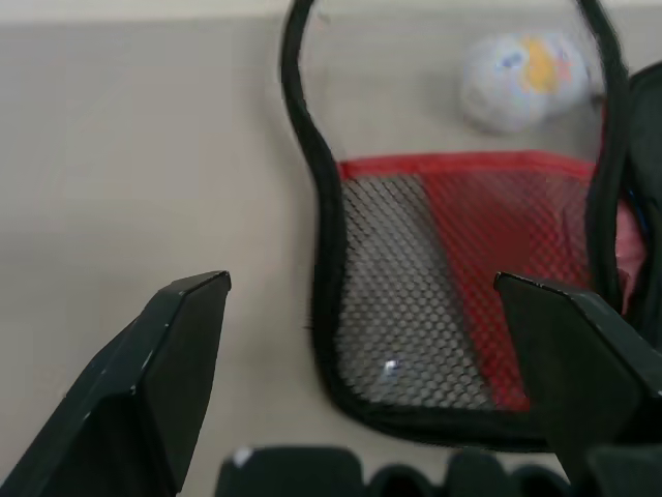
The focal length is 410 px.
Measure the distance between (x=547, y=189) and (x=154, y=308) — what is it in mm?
181

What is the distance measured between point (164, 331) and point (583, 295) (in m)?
0.07

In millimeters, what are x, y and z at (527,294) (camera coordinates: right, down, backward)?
(43, 10, -90)

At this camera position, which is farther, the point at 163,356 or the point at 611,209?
the point at 611,209

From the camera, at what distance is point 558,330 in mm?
78

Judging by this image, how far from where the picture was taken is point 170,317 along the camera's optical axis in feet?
0.23

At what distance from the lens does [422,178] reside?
19.2 centimetres

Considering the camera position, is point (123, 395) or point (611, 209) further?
point (611, 209)

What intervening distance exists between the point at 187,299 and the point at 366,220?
0.12m

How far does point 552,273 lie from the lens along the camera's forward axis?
0.18 metres

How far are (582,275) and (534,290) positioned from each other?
0.11m

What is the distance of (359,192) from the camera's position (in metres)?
0.19

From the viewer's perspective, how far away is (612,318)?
0.231 ft

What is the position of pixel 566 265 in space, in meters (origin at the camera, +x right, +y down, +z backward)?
(0.103, 0.006, -0.180)

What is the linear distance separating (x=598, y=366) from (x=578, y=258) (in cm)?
13.3

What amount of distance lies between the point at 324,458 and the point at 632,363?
0.159 ft

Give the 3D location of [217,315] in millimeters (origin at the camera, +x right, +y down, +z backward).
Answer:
(-26, 14, -93)

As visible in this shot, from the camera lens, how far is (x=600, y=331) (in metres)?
0.07

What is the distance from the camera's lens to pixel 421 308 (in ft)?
0.54

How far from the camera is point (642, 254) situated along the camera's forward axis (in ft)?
0.61
